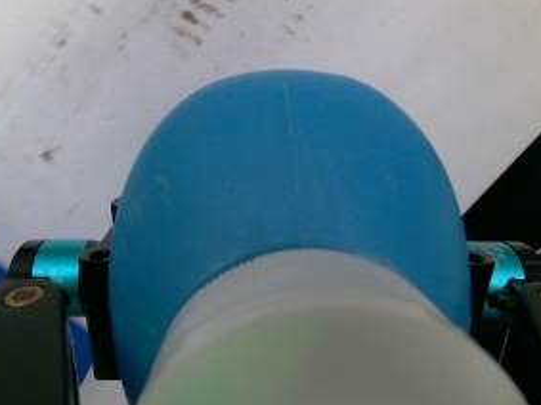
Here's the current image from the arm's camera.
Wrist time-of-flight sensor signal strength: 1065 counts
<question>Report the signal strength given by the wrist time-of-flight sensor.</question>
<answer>1065 counts</answer>
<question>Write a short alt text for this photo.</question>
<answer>A blue rounded container with a whitish cap sits between the black and teal parts of a gripper, above a pale, marked surface.</answer>
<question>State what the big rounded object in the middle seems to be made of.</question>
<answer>It seems to be made of smooth plastic.</answer>
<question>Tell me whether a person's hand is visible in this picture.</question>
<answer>No, there isn't one.</answer>
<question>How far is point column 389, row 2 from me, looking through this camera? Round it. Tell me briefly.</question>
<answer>Point column 389, row 2 sits about 28 cm away.</answer>
